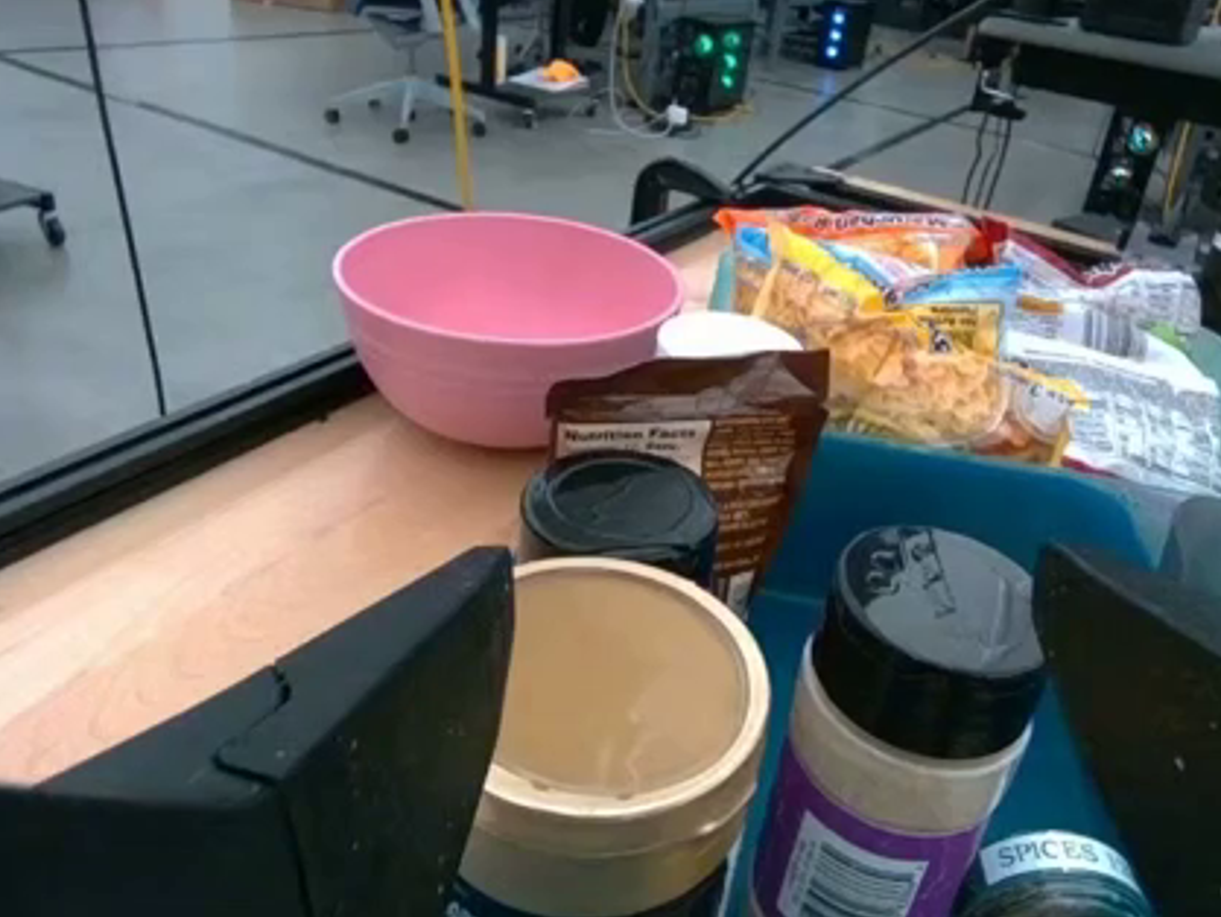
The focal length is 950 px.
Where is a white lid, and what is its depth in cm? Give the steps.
Pixel: (687, 328)
Edges: (658, 334), (787, 334)
Size in pixels = 787 − 658 = 129 px
Physical size ≈ 4.1 cm
Distance = focal length × physical size ÷ size in pixels = 950 × 4.1 ÷ 129 = 30.2 cm
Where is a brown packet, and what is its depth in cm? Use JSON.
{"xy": [725, 413], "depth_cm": 24.9}
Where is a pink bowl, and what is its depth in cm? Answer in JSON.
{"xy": [506, 305], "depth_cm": 47.5}
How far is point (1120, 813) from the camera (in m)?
0.089
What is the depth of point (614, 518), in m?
0.207
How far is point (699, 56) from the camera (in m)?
4.985
